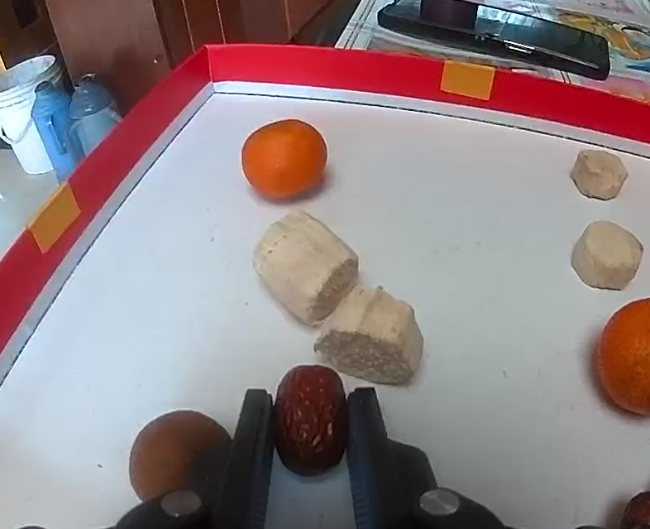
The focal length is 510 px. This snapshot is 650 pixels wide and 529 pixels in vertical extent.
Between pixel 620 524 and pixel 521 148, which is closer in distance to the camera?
pixel 620 524

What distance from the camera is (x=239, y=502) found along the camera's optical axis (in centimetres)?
7.8

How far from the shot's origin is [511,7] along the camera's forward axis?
39.3cm

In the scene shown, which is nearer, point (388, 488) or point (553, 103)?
point (388, 488)

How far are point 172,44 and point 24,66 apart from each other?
2.172 ft

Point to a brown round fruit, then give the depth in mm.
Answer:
(174, 453), 100 mm

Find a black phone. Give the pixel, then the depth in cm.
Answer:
(493, 33), 31.0 cm

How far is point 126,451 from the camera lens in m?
0.122

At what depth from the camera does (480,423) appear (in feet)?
0.415

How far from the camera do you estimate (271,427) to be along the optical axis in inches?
4.33

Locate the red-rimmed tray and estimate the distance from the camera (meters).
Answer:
[50, 232], 0.156 meters

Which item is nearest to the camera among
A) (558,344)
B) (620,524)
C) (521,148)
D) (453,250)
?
(620,524)

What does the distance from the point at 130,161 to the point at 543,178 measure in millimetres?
174

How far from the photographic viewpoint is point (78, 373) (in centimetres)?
13.9

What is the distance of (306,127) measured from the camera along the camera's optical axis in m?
0.181

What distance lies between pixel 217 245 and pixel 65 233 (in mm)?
55

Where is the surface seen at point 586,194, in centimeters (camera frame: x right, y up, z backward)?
(11.0, 2.9, -19.2)

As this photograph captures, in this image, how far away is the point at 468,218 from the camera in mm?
183

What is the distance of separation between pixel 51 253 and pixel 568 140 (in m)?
0.230

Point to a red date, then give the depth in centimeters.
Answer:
[311,422], 11.0 centimeters

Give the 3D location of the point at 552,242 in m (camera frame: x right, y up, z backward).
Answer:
(0.083, 0.008, -0.174)
